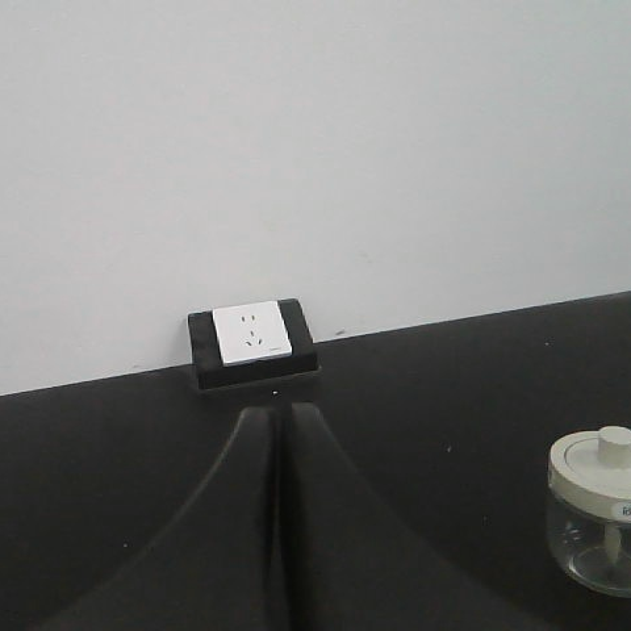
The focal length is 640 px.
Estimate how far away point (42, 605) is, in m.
0.454
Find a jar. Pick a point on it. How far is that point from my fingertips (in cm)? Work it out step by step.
Where the fingertips would meet: at (281, 446), depth ≈ 12.0 cm
Jar: at (617, 500), depth ≈ 37.9 cm
Forward = object depth − fingertip depth = 37.9 − 12.0 = 25.9 cm
Right of the fingertips ≈ 19.7 cm
Down from the fingertips ≈ 9.6 cm
Total distance = √(forward² + right² + down²) = √(25.9² + 19.7² + 9.6²) = 33.9 cm
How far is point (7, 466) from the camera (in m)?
0.636
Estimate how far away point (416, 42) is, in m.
0.785
